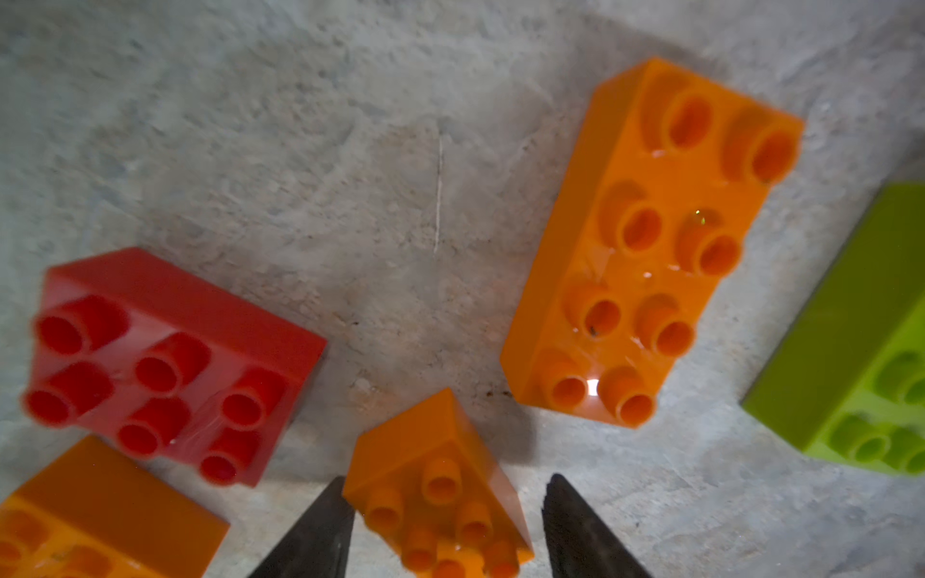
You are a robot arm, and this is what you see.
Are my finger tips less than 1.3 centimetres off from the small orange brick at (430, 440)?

no

